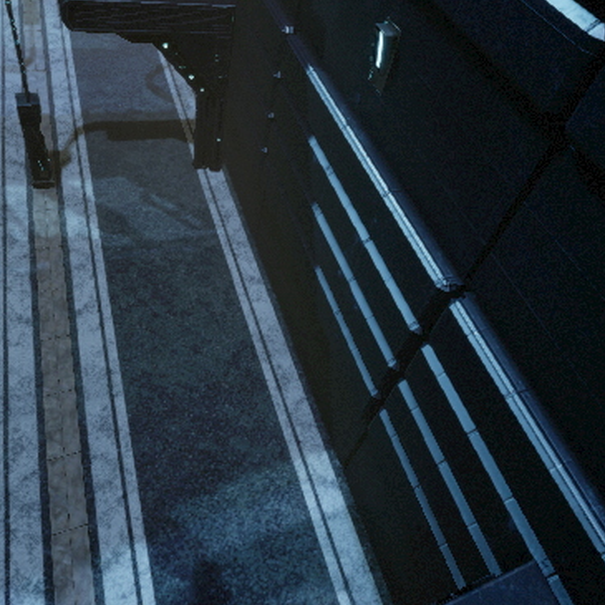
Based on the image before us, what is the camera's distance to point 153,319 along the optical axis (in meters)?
12.1

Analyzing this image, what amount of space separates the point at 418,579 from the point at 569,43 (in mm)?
7825

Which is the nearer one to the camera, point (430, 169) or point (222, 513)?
point (430, 169)

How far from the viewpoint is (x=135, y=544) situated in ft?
31.5

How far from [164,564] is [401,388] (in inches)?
202

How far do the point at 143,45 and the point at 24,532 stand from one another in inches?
622

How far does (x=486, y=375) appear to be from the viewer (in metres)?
5.72

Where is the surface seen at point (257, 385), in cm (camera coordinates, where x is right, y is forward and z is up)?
(-92, 1162, -167)

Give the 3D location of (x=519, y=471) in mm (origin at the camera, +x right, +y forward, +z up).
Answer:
(2218, 5548, -1675)

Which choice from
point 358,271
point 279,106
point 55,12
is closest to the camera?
point 358,271

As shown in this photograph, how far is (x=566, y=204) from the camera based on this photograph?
14.8 feet

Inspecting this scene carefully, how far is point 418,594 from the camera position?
28.7ft

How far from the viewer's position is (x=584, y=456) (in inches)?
196

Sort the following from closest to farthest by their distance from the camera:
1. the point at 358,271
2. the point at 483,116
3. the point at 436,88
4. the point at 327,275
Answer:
the point at 483,116, the point at 436,88, the point at 358,271, the point at 327,275

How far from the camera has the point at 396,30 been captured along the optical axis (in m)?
6.26

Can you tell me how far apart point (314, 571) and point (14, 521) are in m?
5.04

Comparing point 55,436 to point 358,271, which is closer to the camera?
point 358,271

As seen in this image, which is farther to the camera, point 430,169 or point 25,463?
point 25,463

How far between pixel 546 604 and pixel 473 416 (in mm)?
1785

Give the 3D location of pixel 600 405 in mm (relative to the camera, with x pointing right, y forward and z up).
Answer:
(2615, 4660, -871)

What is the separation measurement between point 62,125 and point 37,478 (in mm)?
9980

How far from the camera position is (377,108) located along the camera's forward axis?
279 inches

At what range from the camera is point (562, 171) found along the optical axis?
445cm
